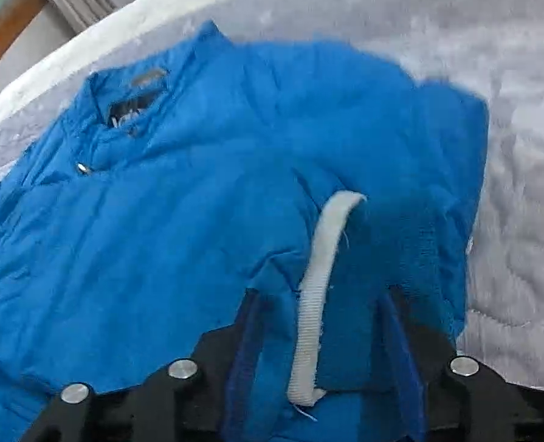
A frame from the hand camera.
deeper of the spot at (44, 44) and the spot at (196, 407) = The spot at (44, 44).
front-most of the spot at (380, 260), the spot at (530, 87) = The spot at (380, 260).
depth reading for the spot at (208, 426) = 6.8cm.
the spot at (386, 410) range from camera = 10.7cm.
